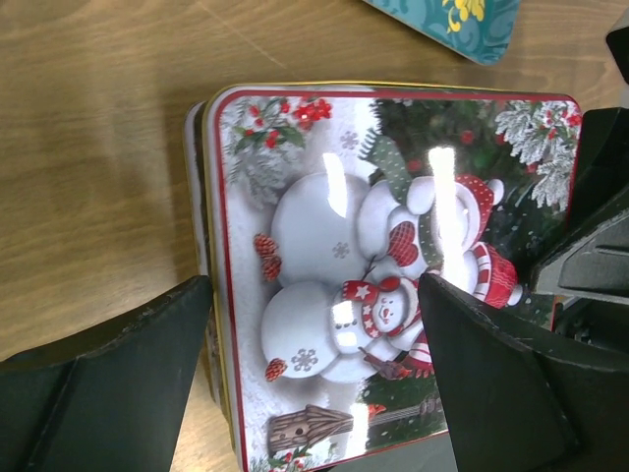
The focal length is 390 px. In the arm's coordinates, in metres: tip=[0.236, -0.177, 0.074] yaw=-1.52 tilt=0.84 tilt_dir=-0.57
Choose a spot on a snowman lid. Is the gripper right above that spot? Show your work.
Snowman lid: pixel (373, 266)
Spot straight below the gripper: (313, 284)
Gap right in the picture: about 0.026 m
Gap up in the picture: about 0.004 m
Picture right, in the arm's axes = (cos(yaw), sin(yaw)) = (cos(-1.52), sin(-1.52)) = (0.051, -0.999)
Picture up, in the arm's axes = (-sin(yaw), cos(yaw)) = (0.999, 0.051)
Move = gap right * picture right + gap up * picture up = 0.026 * (0.051, -0.999) + 0.004 * (0.999, 0.051) = (0.005, -0.026) m
New position = tip + move = (0.236, -0.177) + (0.005, -0.026) = (0.241, -0.203) m
Distance to move = sqrt(0.005^2 + (-0.026)^2) = 0.026 m
Lined up (within 0.02 m)? 0.026 >= 0.02, so no
